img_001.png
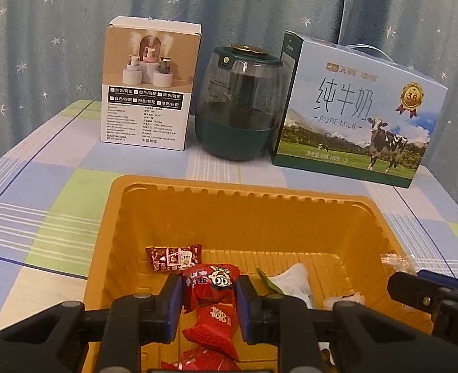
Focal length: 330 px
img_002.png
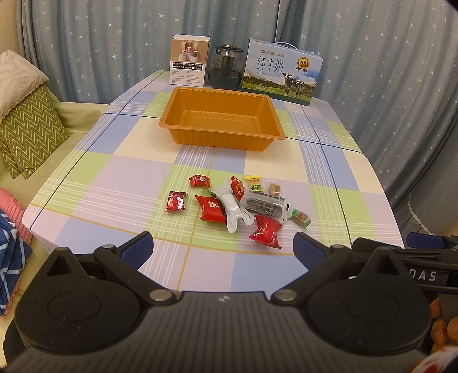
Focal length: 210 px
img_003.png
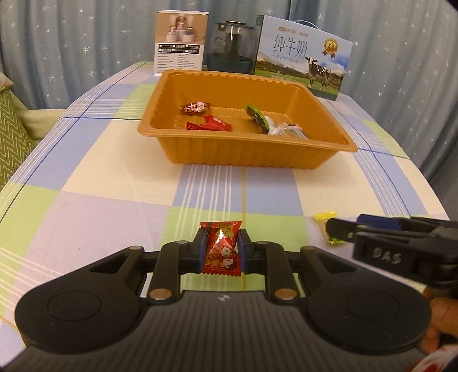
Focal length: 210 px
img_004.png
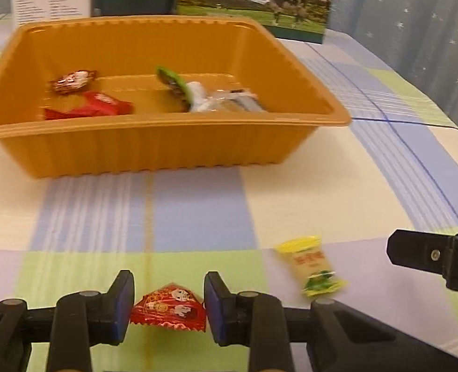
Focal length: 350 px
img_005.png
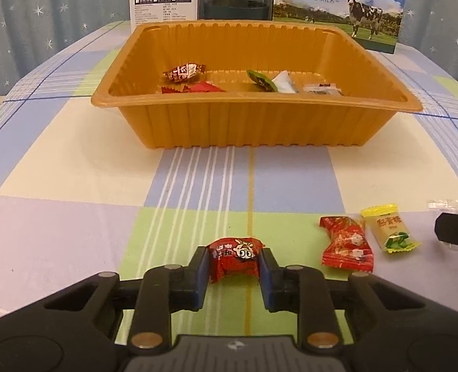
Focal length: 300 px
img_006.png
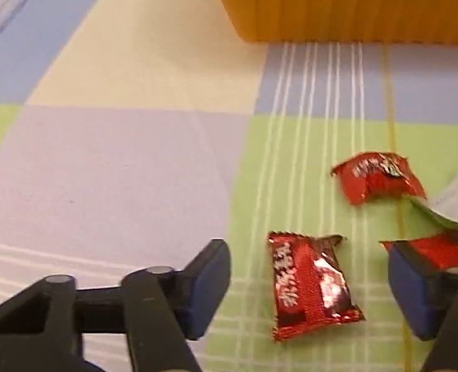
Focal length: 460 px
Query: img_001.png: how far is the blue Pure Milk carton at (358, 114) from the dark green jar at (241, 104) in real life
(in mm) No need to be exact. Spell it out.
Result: one hundred ninety millimetres
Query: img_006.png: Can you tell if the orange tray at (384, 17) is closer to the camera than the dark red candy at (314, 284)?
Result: no
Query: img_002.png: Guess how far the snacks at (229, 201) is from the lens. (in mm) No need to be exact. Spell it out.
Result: three hundred fifty-four millimetres
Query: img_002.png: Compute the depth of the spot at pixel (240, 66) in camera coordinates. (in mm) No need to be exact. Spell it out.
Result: seven hundred four millimetres
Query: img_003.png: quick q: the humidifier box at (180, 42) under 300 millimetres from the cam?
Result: no
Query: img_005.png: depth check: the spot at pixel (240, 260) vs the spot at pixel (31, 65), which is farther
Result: the spot at pixel (31, 65)
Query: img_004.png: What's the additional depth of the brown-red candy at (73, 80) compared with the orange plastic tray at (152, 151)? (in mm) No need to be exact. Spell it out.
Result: seventy-seven millimetres
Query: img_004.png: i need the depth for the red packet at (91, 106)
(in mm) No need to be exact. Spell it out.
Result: two hundred sixty-three millimetres
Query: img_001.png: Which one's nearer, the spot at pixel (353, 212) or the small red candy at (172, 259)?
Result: the small red candy at (172, 259)
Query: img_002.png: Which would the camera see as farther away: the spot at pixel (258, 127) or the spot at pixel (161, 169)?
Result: the spot at pixel (258, 127)
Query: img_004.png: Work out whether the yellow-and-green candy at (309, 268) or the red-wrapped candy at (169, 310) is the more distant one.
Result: the yellow-and-green candy
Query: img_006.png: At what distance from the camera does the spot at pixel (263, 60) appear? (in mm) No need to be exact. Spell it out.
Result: two hundred eighty-seven millimetres
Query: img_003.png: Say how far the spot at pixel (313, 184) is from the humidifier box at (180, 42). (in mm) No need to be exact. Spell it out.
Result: four hundred eighty millimetres
